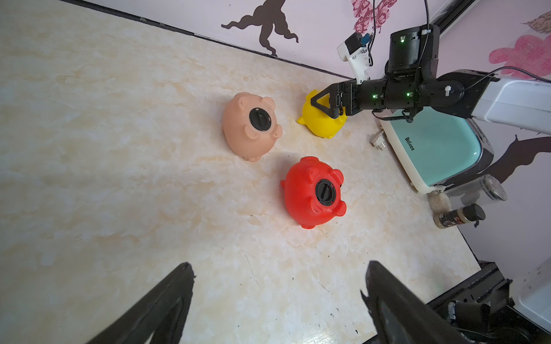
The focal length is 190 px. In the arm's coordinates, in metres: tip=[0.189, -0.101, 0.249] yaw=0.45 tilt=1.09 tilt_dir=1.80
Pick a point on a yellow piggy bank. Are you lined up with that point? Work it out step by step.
Yellow piggy bank: at (323, 123)
Spot straight below the gripper: (215, 290)
Gap right in the image ≈ 0.196 m
Gap up in the image ≈ 0.328 m
Image right, in the arm's axes = (cos(yaw), sin(yaw)) = (cos(0.45), sin(0.45)) = (0.900, 0.435)
Image up, in the arm's axes = (-sin(yaw), cos(yaw)) = (-0.435, 0.900)
Move = gap right × image right + gap up × image up = 0.196 × (0.900, 0.435) + 0.328 × (-0.435, 0.900) = (0.034, 0.380) m
Target = tip + move = (0.189, -0.101) + (0.034, 0.380) = (0.223, 0.279) m
Length of the move = √(0.034² + 0.380²) = 0.382 m
Lined up (within 0.02 m)? 0.382 ≥ 0.02, so no
